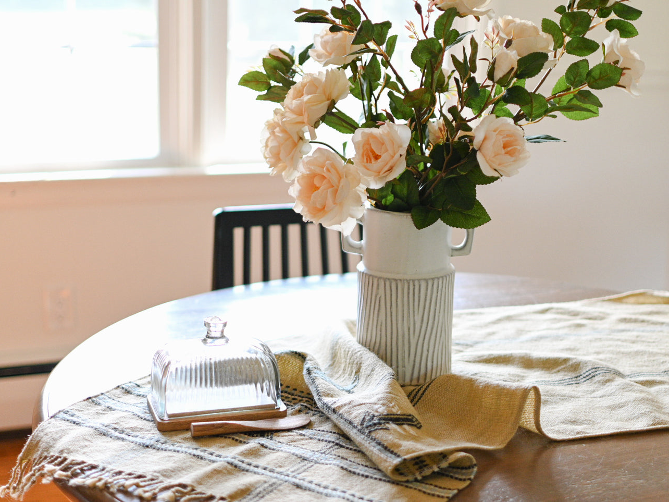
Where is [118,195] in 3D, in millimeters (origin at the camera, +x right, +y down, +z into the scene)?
(-650, -166, 2350)

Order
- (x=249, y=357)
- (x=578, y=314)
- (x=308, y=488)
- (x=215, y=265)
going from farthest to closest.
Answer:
(x=215, y=265) → (x=578, y=314) → (x=249, y=357) → (x=308, y=488)

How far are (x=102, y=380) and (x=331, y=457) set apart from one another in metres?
0.38

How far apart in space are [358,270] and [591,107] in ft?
1.23

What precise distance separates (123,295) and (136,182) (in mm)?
354

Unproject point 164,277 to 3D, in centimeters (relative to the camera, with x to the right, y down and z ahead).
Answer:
(-53, 8, 245)

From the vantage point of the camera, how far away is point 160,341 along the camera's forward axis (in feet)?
4.10

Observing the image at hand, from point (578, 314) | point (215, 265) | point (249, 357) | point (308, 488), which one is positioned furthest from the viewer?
point (215, 265)

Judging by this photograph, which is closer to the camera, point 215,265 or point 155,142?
point 215,265

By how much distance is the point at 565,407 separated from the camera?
1040 mm

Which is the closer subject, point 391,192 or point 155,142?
point 391,192

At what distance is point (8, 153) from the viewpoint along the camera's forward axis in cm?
234

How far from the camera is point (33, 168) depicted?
2.36 metres

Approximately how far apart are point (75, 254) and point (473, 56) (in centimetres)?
176

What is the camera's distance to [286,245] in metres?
1.79

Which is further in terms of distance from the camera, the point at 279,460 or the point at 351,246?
the point at 351,246

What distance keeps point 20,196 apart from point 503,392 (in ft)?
5.69

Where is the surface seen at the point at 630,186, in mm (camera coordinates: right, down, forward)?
(1090, -238, 2851)

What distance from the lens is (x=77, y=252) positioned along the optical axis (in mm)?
2350

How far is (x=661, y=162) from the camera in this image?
2869 mm

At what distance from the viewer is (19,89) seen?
2309 millimetres

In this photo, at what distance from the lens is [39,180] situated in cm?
226

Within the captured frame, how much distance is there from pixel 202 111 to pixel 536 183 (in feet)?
3.88
